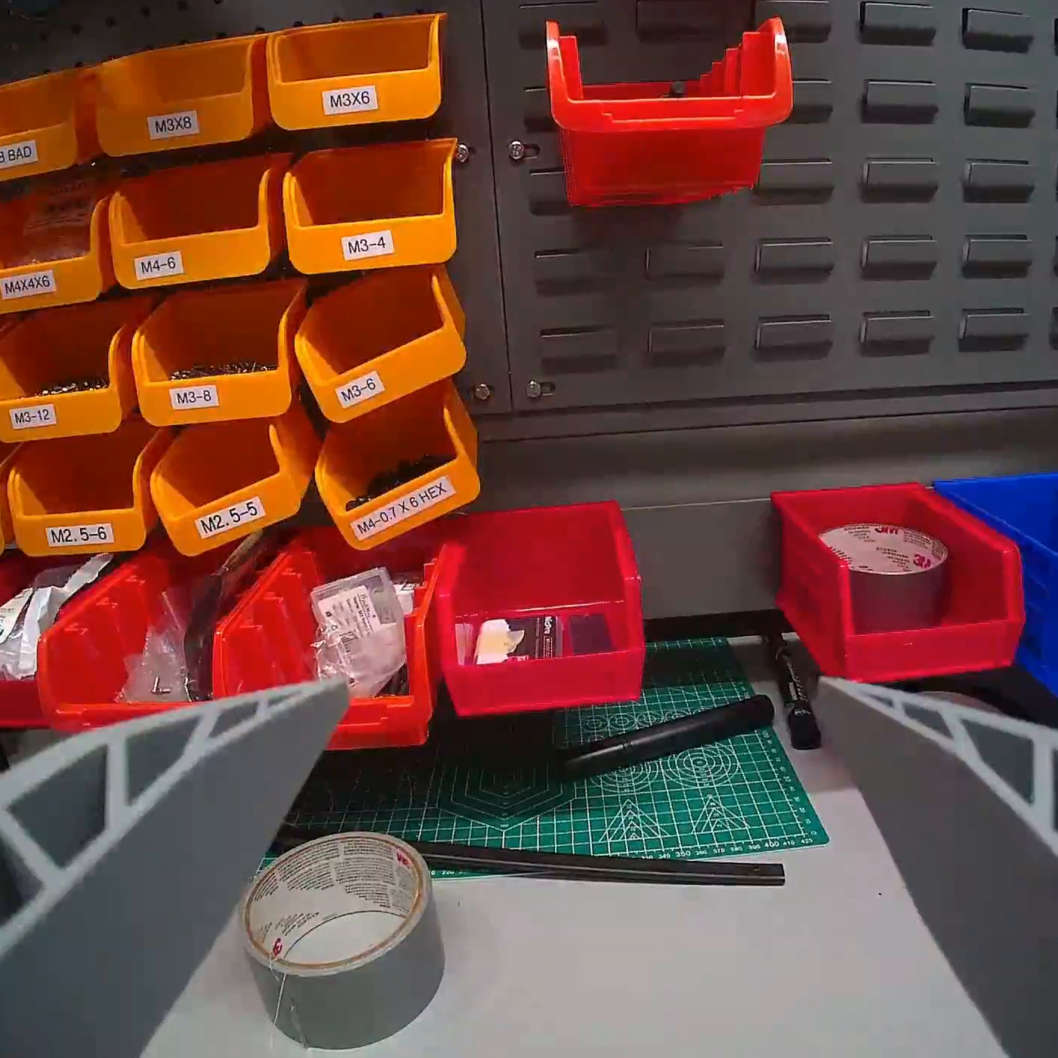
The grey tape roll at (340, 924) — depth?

Roughly 34.5 centimetres.

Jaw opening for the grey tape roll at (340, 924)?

Roughly 8.1 centimetres.

